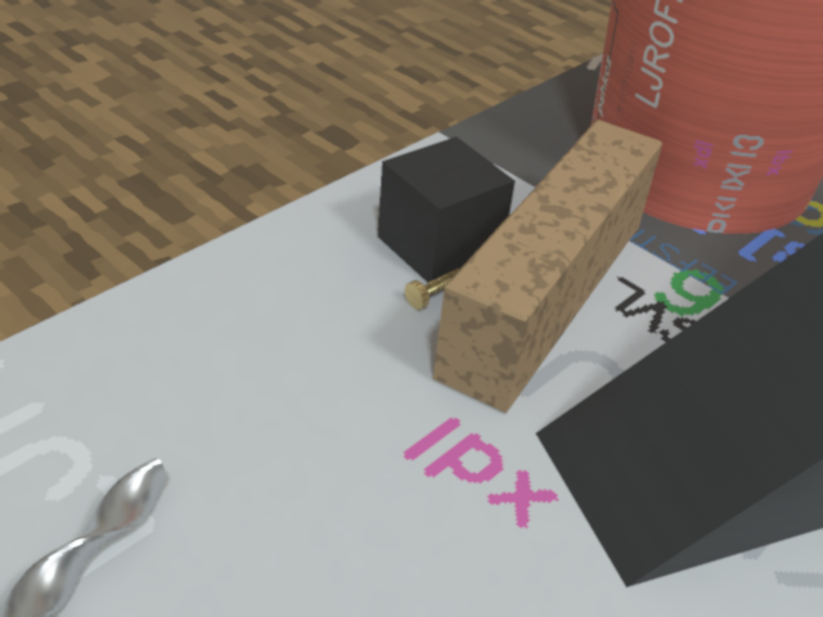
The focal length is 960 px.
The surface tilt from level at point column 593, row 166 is 0°.
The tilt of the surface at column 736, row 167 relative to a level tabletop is 87°.
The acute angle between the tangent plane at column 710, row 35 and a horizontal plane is 88°.
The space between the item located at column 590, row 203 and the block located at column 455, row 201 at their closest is 0.7 cm.
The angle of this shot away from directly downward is 49°.
